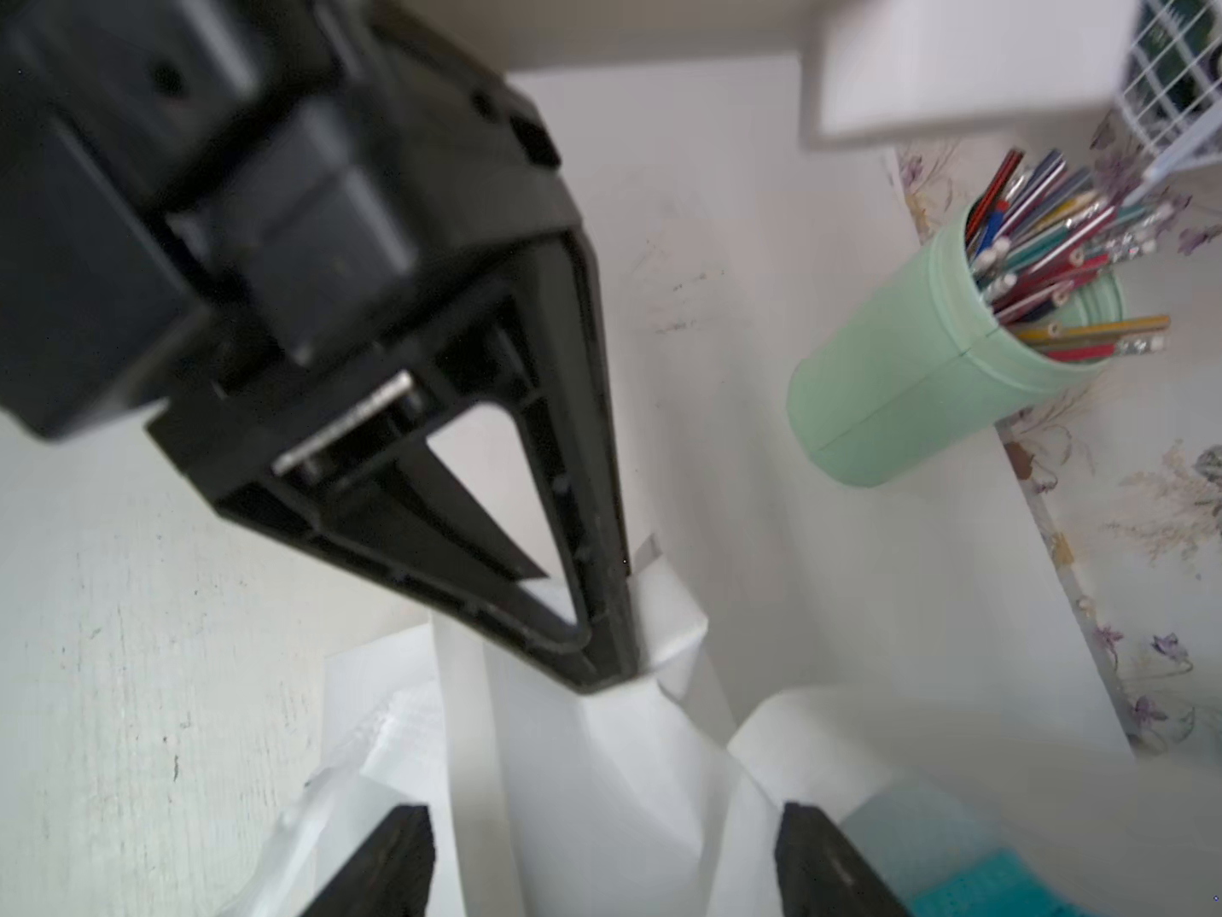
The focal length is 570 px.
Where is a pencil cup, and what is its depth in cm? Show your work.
Position in the image: (924, 371)
Opposite edges: (859, 307), (976, 430)
Apparent span = √((976 - 859)² + (430 - 307)²) = 170 px
Actual span ≈ 9.7 cm
Depth = focal length · actual span / apparent span = 570 · 9.7 / 170 = 32.5 cm
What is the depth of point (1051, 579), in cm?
43.6
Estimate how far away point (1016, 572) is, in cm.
42.9
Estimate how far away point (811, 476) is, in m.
0.407
